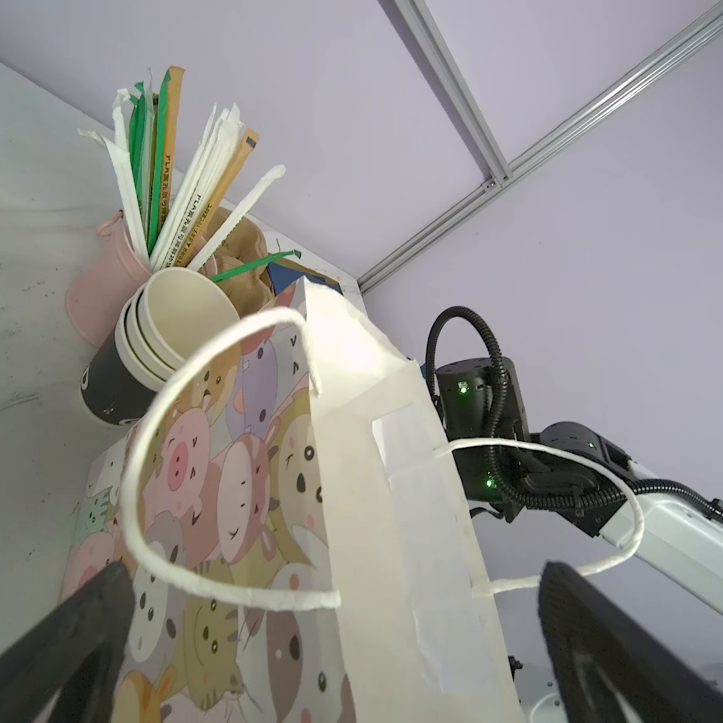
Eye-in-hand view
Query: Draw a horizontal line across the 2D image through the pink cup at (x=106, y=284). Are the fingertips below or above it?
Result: below
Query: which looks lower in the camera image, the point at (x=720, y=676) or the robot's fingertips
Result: the point at (x=720, y=676)
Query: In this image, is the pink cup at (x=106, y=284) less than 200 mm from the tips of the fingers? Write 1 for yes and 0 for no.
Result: 0
